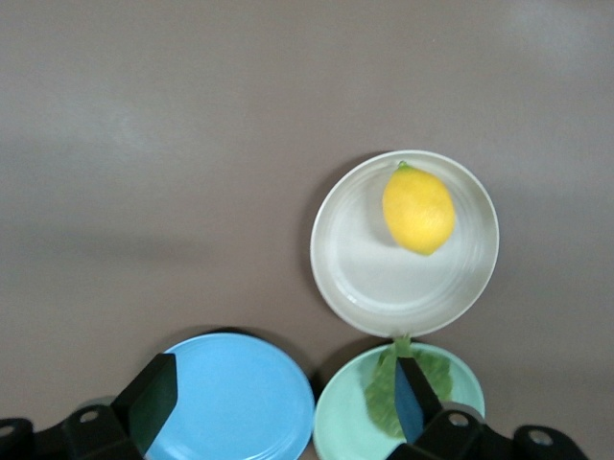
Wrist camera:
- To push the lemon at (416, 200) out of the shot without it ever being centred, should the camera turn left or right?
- left
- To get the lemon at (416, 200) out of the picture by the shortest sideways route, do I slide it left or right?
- right
